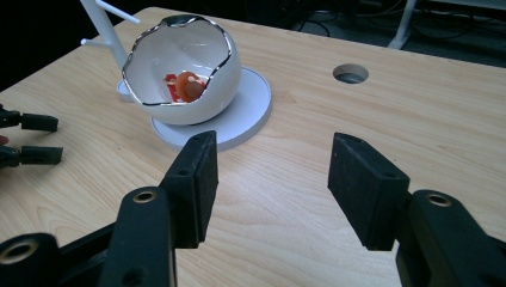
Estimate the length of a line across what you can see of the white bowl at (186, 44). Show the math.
Physical size ~ 13.5 cm
Edge pixels: (154, 26), (215, 115)
Size in the image = sqrt((215 - 154)**2 + (115 - 26)**2) = 108 px
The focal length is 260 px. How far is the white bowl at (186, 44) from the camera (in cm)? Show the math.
Distance from the camera = focal length * physical size / size in the image = 260 * 13.5 / 108 = 32.5 cm
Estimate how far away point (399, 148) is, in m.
0.283
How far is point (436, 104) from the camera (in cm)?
31.8
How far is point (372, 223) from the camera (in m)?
0.076
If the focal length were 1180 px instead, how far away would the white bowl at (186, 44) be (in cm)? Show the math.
Distance from the camera = focal length * physical size / size in the image = 1180 * 13.5 / 108 = 147.5 cm
